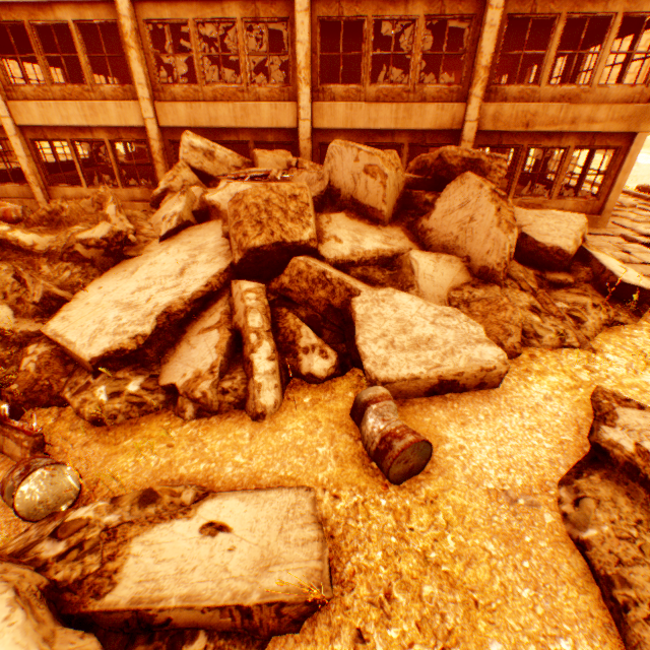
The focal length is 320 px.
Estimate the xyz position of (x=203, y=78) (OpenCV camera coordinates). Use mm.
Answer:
(-3708, -7525, 9930)

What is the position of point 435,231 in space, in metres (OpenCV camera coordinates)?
(2.24, -1.91, 6.59)

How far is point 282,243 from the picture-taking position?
18.4ft

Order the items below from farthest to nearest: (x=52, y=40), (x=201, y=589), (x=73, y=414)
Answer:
1. (x=52, y=40)
2. (x=73, y=414)
3. (x=201, y=589)

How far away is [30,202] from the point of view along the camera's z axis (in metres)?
12.3

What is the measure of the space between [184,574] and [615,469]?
384cm

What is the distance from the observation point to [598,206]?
1075 cm

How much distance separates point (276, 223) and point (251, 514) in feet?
14.5

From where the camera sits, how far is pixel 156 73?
997cm

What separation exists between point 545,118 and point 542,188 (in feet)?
18.2

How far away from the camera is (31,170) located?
1161cm

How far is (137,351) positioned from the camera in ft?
16.1

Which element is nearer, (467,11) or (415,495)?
(415,495)

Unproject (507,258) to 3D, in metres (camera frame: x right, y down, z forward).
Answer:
(3.33, -1.21, 5.93)

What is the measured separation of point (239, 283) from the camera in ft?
17.0

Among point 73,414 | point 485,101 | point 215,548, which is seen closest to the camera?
point 215,548

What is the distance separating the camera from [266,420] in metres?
3.98

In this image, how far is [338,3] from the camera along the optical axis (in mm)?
8727

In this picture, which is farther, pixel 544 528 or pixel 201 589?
pixel 544 528

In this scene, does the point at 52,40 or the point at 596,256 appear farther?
the point at 52,40

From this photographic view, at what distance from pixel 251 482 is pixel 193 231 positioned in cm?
596

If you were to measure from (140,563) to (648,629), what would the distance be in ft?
11.7

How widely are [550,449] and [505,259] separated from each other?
3.57m
